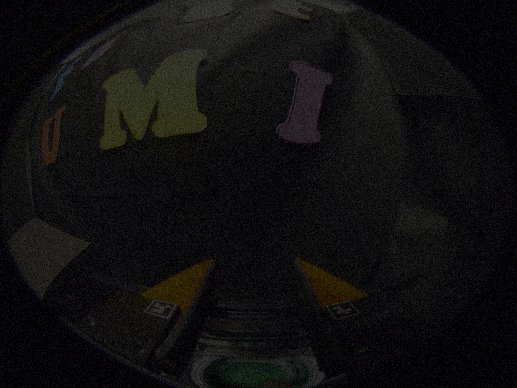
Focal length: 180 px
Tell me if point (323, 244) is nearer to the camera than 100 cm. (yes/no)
yes
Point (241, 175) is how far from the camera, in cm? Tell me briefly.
49.0 cm or so.
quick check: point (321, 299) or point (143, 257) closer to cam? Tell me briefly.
It looks like point (321, 299) is nearer.
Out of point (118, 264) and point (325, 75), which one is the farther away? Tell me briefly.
Probably point (118, 264).
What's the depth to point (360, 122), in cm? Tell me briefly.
43.1 cm.
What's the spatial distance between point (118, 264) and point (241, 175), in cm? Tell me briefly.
The distance is about 75.4 cm.
